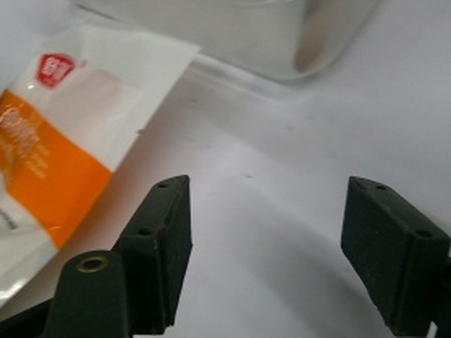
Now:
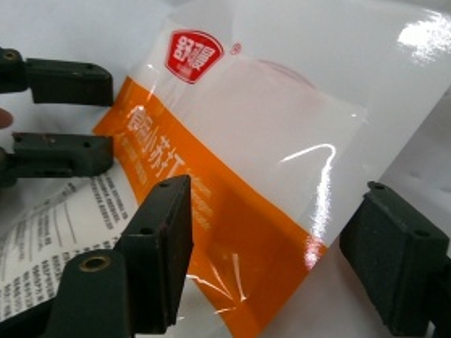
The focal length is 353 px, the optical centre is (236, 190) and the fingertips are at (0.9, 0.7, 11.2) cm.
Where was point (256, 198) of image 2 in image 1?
[88, 159]
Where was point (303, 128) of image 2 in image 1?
[111, 106]
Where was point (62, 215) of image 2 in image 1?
out of view
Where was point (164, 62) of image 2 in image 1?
[34, 76]
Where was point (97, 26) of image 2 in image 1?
out of view
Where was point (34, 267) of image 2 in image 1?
out of view
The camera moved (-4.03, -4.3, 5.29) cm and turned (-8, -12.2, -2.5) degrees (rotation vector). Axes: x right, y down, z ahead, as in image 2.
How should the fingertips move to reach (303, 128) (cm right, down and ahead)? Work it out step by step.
Match in image 1: (111, 106)
Lens distortion: small
With the camera's turn undone = (111, 106) rotated by (8, 12.2, 2.5) degrees = (192, 54)
Parallax in x = 192 - 303 = -111 px
Pixels from centre = 192 - 236 = -44 px
Depth = (focal length * move right - pixels from centre * move ahead) / parallax = (353 * (-4.03) - (-44) * 5.29) / (-111) = (-1422.59 - (-232.76)) / (-111) = -1189.83 / (-111) = 10.7 cm
Right of the camera = (x - centre x) * depth / focal length = (303 - 236) * 10.7 / 353 = 2.0 cm
Down from the camera = (y - centre y) * depth / focal length = (128 - 190) * 10.7 / 353 = -1.9 cm
Offset = (right, down, depth) - fingertips = (2.0, -1.9, 10.7) - (0.9, 0.7, 11.2) = (1.1, -2.6, -0.5) cm
Is that point where the fingertips would close? no
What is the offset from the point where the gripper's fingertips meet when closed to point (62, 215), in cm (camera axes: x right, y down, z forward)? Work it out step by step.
Match in image 1: out of view, so can't triangulate
Depth ~ 15.6 cm
Right of the camera = (x - centre x) * depth / focal length = (62 - 236) * 15.6 / 353 = -7.7 cm
Down from the camera = (y - centre y) * depth / focal length = (215 - 190) * 15.6 / 353 = 1.1 cm
Offset = (right, down, depth) - fingertips = (-7.7, 1.1, 15.6) - (0.9, 0.7, 11.2) = (-8.6, 0.4, 4.4) cm
Is that point where the fingertips would close? no
